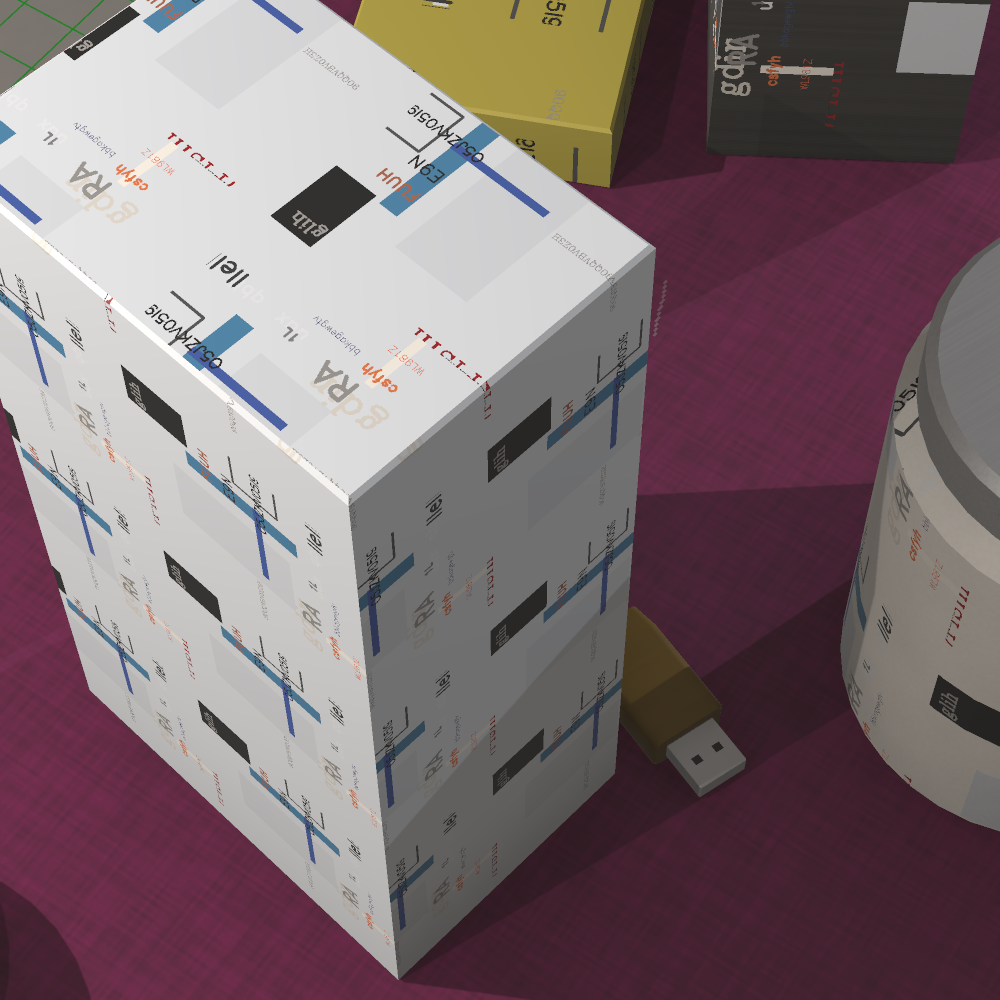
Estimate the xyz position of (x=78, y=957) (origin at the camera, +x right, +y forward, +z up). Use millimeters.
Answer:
(-85, 492, -92)

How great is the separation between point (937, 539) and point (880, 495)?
0.095ft

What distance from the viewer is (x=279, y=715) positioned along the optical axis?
0.431 meters

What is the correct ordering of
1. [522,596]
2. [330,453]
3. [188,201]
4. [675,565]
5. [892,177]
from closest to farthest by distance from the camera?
[330,453]
[188,201]
[522,596]
[675,565]
[892,177]

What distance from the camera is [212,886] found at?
50.0 cm

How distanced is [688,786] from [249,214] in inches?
7.60

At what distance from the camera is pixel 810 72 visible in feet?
1.898

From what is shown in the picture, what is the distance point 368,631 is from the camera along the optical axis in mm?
372

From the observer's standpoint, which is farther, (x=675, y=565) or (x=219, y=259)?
(x=675, y=565)

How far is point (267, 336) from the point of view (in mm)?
355

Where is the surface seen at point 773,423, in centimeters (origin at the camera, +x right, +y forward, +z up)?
(6.3, 56.2, 1.8)

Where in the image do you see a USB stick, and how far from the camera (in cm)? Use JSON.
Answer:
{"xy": [673, 709], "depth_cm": 51.0}

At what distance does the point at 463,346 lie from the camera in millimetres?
354

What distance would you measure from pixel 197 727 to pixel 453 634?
0.319 feet

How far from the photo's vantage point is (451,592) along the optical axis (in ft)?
1.269

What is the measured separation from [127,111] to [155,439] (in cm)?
5.1

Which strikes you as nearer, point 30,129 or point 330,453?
point 330,453

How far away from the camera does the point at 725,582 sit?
0.539 metres
